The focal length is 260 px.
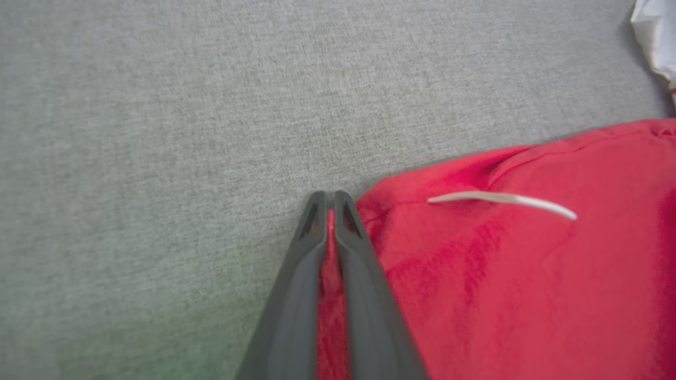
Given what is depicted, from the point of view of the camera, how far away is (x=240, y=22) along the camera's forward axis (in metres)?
0.112

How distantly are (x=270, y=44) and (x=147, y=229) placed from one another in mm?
87

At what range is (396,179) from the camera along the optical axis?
0.333 ft

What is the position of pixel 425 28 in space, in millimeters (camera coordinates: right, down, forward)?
(43, -76, 125)

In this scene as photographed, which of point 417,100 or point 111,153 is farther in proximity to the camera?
point 417,100

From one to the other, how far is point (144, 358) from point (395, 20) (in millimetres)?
168

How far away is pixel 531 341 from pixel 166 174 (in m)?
0.150

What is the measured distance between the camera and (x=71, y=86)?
3.72 inches

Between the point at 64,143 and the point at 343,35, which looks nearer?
the point at 64,143

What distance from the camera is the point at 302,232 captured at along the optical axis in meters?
0.082

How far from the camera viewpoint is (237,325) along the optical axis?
0.280 ft

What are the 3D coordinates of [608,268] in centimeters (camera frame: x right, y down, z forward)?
(12.1, 3.9, 10.9)

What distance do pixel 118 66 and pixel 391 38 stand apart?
11.6cm

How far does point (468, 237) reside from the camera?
101mm

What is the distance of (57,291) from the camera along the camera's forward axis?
0.260 feet

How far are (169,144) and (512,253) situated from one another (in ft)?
0.455

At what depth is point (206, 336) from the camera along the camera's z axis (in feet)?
0.274

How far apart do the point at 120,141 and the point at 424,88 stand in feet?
0.406

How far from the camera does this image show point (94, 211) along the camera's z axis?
0.086 meters

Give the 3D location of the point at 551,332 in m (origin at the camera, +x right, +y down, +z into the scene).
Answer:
(0.085, 0.059, 0.098)

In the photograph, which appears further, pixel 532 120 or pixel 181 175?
pixel 532 120
